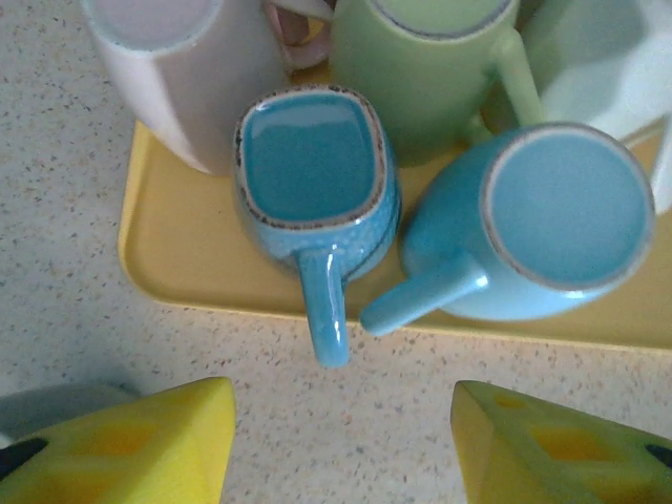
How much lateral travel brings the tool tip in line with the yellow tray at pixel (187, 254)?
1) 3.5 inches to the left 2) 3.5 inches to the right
1
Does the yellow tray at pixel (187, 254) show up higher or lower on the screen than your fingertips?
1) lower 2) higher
2
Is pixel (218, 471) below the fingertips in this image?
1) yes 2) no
1
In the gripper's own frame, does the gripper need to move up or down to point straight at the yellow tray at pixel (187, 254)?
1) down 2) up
1
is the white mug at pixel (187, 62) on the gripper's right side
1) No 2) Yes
1
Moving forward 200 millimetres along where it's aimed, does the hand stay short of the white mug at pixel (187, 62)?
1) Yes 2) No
2
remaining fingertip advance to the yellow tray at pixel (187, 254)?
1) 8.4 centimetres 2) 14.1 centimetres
2
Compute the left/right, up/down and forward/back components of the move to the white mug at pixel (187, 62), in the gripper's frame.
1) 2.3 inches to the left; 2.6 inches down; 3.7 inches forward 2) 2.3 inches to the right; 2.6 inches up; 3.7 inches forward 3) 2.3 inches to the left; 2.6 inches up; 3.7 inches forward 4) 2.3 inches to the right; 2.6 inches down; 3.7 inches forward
3
